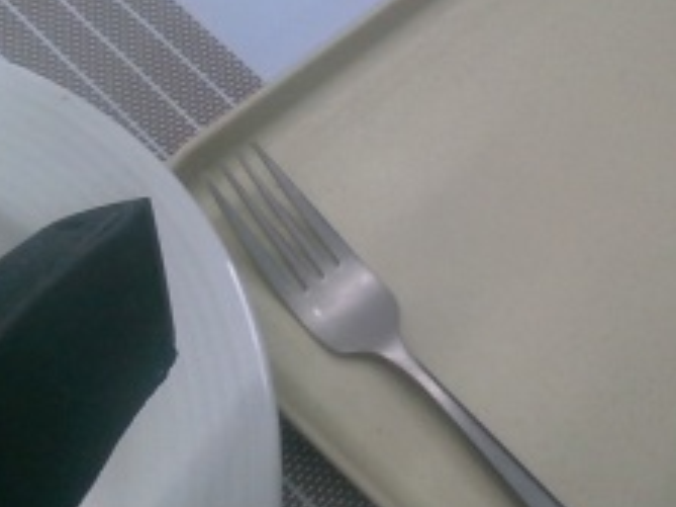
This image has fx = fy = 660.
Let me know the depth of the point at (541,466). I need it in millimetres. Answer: 163 mm.
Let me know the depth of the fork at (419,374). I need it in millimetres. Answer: 171 mm.
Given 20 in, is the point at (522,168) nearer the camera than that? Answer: Yes.
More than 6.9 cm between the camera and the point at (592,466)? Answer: Yes.
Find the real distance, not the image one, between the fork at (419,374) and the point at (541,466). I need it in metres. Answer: 0.040 m.
